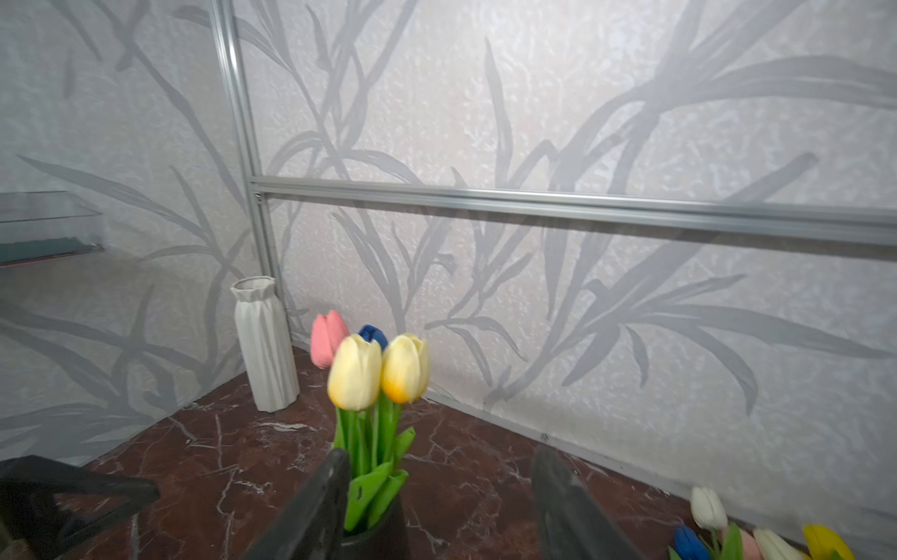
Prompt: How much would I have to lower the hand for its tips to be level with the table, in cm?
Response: About 36.3 cm.

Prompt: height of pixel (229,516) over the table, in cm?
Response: About 0.0 cm.

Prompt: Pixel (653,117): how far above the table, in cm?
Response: About 48.1 cm.

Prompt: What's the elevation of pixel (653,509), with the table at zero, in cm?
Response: About 0.0 cm.

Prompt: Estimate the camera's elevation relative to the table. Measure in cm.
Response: About 44.4 cm.

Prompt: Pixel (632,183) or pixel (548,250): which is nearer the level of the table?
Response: Pixel (548,250).

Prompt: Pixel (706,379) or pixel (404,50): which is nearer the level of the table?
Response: Pixel (706,379).

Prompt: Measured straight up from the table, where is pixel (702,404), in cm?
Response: About 12.2 cm.

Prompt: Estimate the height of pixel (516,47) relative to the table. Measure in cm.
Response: About 57.1 cm.

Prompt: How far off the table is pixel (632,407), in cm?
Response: About 8.4 cm.

